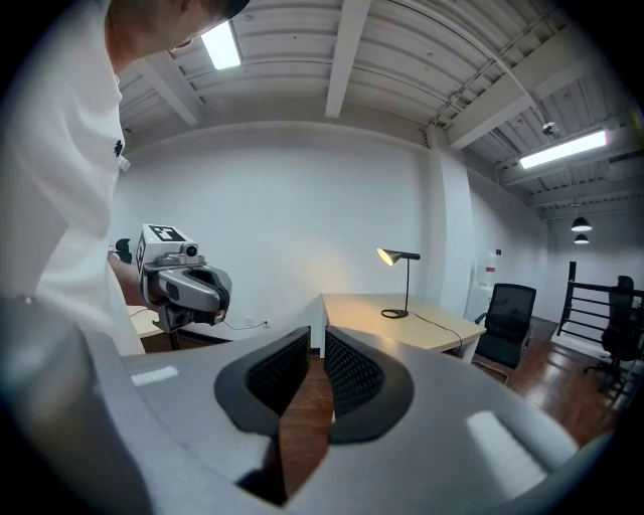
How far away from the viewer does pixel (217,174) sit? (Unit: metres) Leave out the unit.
1.290

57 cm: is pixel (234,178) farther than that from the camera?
yes

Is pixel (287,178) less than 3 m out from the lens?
yes

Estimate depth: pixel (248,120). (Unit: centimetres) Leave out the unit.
124.8

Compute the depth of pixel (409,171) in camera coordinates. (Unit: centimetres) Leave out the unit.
147.8

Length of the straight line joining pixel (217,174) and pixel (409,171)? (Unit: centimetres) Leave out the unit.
208.7

